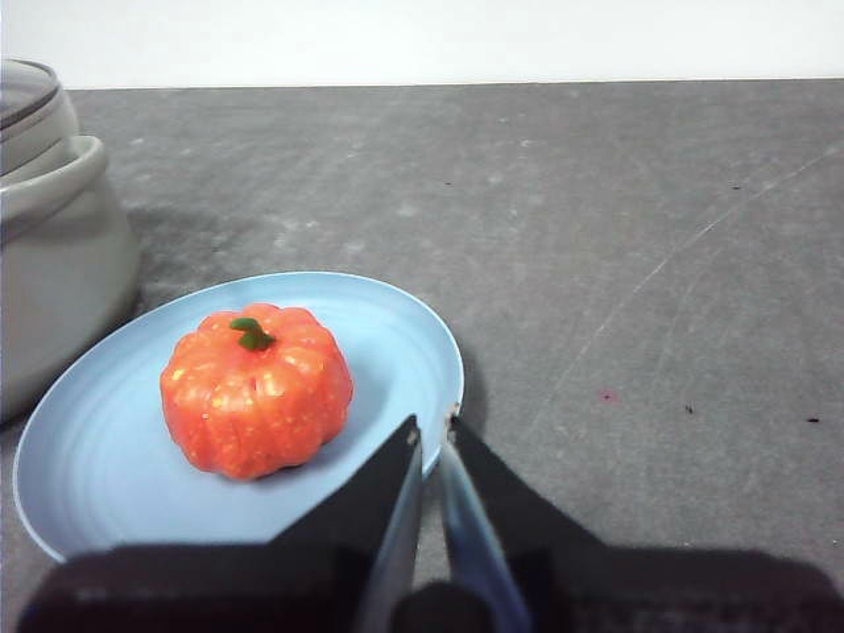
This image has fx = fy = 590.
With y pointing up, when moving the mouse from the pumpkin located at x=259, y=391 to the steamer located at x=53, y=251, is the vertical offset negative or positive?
positive

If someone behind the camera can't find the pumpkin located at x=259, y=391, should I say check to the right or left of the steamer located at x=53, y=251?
right

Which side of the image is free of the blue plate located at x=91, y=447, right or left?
right

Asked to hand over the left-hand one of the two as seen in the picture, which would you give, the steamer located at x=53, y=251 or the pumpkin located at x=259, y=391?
the steamer

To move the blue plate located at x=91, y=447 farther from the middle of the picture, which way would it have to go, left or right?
left

